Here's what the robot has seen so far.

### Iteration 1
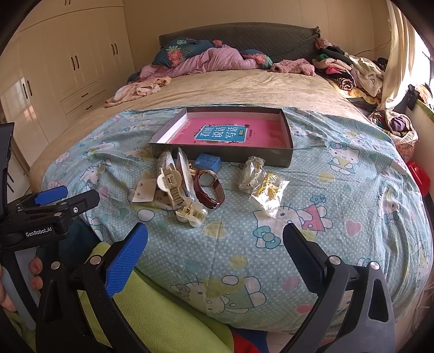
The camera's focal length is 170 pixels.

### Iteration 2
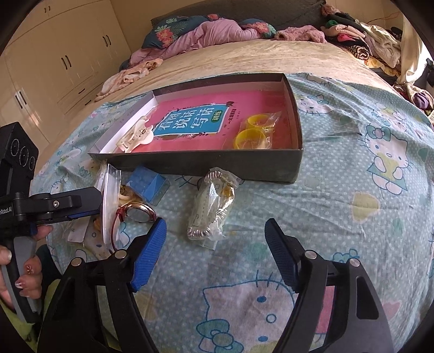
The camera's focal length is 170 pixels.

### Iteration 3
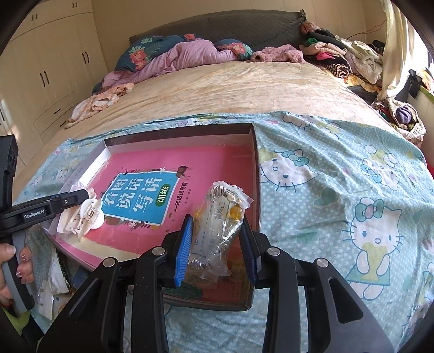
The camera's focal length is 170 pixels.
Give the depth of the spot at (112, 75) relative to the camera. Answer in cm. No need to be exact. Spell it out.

ninety-eight centimetres

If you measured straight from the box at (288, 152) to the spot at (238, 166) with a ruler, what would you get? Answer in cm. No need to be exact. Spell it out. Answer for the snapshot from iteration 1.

ten centimetres

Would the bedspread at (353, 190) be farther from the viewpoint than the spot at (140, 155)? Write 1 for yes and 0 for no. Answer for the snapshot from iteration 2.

0

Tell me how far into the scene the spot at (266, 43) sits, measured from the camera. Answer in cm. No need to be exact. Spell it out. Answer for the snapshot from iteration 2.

seventy-seven centimetres

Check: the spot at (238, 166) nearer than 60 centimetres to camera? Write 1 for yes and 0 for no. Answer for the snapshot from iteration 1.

1

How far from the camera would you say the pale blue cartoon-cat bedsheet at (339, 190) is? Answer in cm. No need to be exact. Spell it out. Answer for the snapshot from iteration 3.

fifteen centimetres

